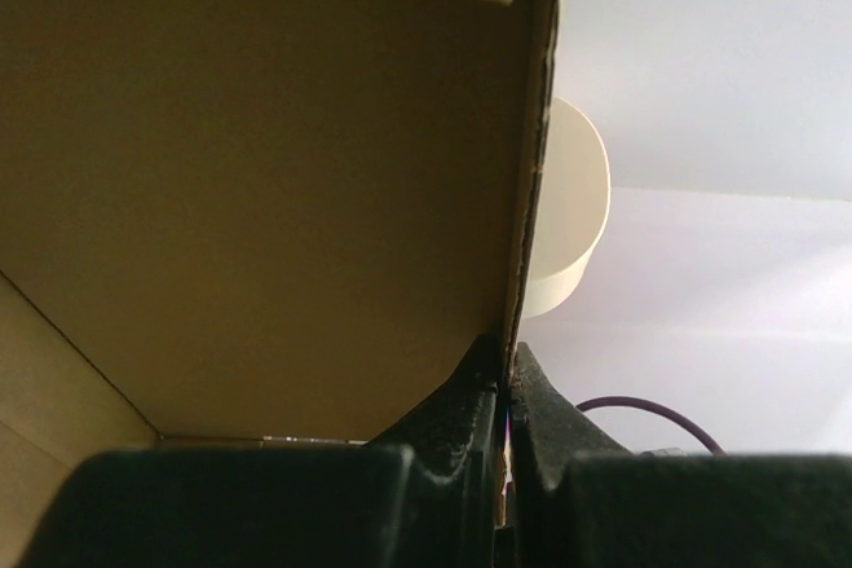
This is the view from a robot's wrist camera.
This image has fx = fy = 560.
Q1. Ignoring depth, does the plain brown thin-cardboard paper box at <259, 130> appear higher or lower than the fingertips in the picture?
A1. higher

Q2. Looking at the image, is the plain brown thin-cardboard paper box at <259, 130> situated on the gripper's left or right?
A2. left

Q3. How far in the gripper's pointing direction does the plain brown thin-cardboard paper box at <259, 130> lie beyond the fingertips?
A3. 0.7 centimetres

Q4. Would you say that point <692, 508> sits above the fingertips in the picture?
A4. no

